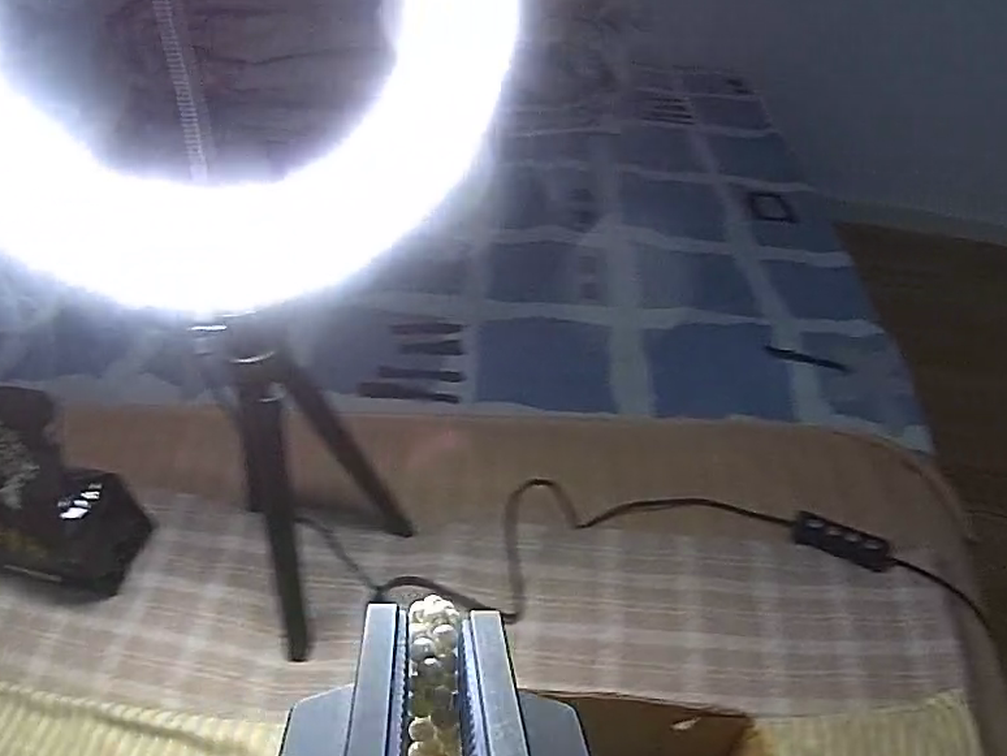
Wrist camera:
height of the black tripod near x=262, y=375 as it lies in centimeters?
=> 17.0 cm
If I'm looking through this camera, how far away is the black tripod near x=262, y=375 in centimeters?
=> 40.0 cm
